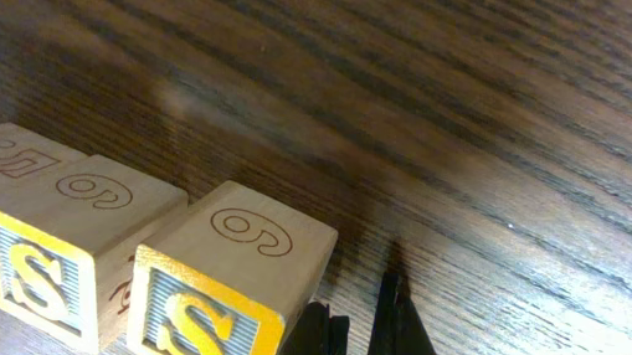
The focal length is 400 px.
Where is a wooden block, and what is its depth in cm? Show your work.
Pixel: (230, 266)
Opposite edges: (145, 242), (293, 324)
Size in pixels = sqrt((293 - 145)^2 + (324 - 242)^2) = 169 px
Physical size: about 3.0 cm
Distance from the camera = focal length * physical size / size in pixels = 400 * 3.0 / 169 = 7.1 cm
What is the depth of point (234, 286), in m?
0.07
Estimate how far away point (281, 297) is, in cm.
7.1
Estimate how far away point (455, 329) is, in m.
0.09
